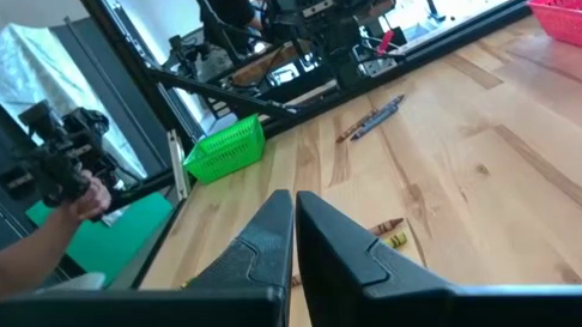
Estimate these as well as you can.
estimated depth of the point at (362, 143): 57.1 cm
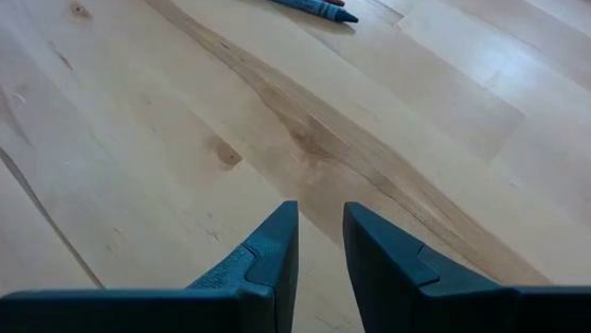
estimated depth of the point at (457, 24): 22.5 cm
